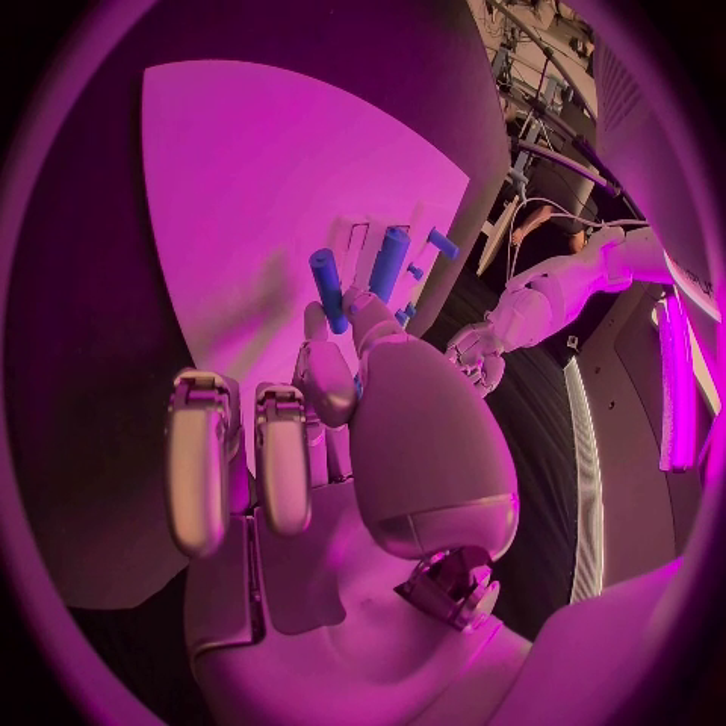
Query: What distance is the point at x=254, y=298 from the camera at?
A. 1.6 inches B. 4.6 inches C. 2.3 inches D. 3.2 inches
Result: B.
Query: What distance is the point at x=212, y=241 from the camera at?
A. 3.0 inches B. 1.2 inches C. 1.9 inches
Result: A.
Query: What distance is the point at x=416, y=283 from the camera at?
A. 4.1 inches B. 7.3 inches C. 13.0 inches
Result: C.
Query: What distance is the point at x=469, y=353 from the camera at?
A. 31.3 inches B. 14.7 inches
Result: B.
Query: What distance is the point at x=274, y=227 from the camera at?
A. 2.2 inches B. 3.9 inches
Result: B.
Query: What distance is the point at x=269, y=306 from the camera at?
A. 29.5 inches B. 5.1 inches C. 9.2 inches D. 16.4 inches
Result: B.
